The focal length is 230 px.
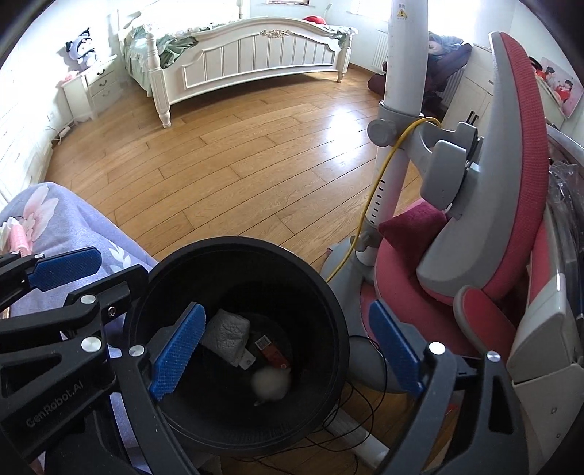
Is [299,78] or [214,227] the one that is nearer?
[214,227]

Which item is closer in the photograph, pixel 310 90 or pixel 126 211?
pixel 126 211

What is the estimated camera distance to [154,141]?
110.5 centimetres

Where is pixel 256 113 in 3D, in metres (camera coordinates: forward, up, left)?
(1.302, 0.857, 0.194)

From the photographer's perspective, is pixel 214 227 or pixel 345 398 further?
pixel 214 227

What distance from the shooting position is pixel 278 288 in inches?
13.38

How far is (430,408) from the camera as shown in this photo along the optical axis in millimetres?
41

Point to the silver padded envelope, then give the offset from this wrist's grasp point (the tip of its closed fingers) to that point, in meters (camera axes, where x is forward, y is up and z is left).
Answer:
(228, 336), offset (0.259, -0.137, 0.110)

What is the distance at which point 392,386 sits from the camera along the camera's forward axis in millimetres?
462

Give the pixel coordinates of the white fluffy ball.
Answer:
(272, 382)

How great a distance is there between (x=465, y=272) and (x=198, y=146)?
1242mm

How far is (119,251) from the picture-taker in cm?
21.5

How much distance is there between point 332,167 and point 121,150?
51.51 inches

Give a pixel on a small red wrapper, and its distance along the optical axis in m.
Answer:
[272, 350], 0.410 m

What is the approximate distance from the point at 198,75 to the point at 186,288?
1.458m

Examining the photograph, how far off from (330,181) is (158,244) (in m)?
0.781

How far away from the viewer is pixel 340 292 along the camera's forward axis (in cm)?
59.9

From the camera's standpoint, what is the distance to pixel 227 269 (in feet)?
1.047

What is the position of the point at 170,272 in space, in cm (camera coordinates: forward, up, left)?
(26.5, -3.8, 15.1)

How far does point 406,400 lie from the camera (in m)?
0.512
